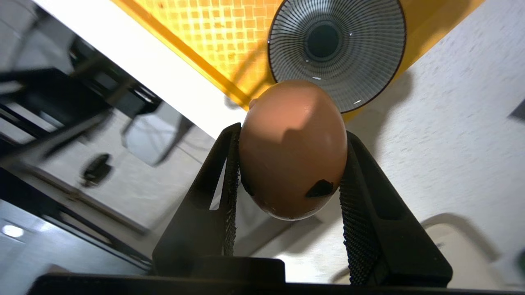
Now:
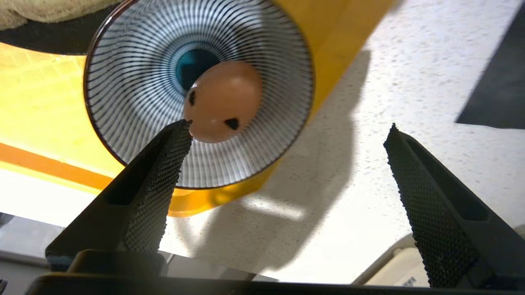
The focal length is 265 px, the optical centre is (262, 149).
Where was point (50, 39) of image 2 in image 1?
out of view
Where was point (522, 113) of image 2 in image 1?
out of view
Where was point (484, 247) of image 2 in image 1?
on the gripper
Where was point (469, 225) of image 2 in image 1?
on the gripper
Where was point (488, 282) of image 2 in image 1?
on the gripper
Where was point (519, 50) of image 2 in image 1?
out of view
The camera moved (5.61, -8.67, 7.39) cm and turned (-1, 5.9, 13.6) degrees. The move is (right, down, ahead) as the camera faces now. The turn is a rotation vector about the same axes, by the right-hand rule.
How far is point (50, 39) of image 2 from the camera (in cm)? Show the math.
Match in image 1: out of view, so can't triangulate
Estimated depth ≈ 14.7 cm
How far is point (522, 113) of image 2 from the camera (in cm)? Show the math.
Match in image 1: out of view, so can't triangulate
Estimated depth ≈ 25.6 cm
